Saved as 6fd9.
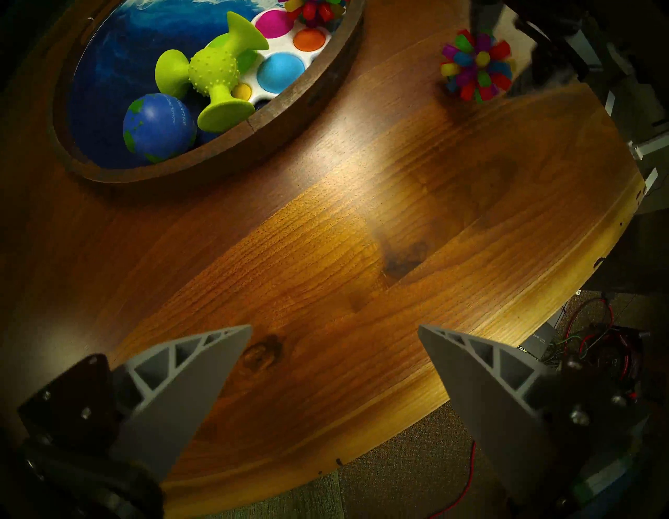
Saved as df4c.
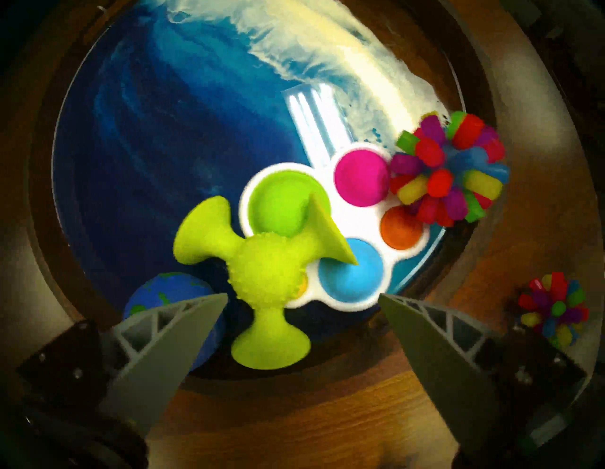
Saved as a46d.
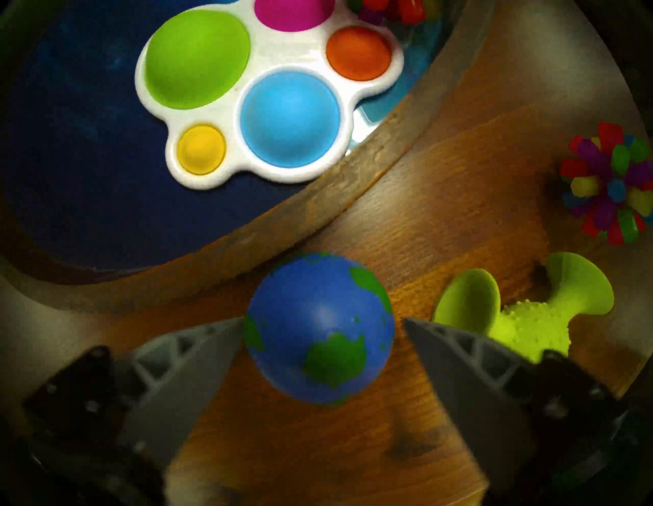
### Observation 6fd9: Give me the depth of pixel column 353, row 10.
Somewhere near 20.1cm.

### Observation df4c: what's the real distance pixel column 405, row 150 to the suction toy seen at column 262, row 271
That's roughly 11.3cm.

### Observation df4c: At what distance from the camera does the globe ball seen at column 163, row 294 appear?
Roughly 12.3cm.

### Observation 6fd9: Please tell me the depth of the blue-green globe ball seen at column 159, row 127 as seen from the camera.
18.3cm or so.

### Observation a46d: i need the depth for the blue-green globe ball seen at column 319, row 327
That's 8.2cm.

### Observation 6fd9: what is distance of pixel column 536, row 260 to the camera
Roughly 24.2cm from the viewpoint.

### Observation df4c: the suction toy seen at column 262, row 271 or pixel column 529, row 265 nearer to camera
The suction toy seen at column 262, row 271 is nearer the lens.

